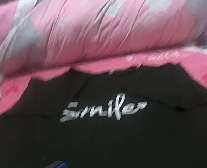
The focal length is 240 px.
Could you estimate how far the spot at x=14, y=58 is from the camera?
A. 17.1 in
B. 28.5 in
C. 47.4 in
B.
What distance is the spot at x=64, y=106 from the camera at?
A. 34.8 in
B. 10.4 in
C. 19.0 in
C.
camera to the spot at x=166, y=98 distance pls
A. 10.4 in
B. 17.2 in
B.
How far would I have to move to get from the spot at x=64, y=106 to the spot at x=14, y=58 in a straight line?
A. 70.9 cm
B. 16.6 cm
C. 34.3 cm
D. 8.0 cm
C.
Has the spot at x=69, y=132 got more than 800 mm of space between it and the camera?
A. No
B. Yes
A.
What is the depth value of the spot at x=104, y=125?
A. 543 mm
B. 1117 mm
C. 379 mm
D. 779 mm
C.
